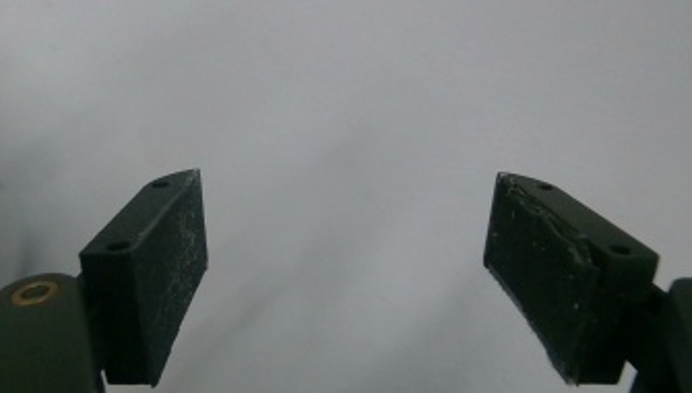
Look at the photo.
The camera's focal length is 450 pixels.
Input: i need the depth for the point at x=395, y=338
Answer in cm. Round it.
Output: Estimated at 15 cm.
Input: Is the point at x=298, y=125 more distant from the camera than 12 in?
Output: Nope.
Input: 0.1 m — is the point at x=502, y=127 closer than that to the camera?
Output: Nope.
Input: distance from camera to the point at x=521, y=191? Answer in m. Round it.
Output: Close to 0.10 m.
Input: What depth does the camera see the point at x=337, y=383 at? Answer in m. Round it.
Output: It's roughly 0.15 m from the lens.
